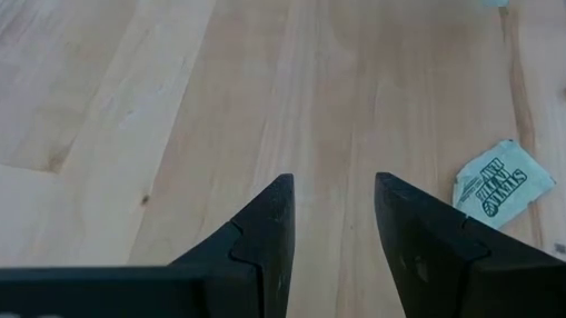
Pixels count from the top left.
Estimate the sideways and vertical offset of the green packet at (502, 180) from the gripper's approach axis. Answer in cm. 9.3 to the right, 3.5 down
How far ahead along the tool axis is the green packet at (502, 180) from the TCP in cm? 6.4
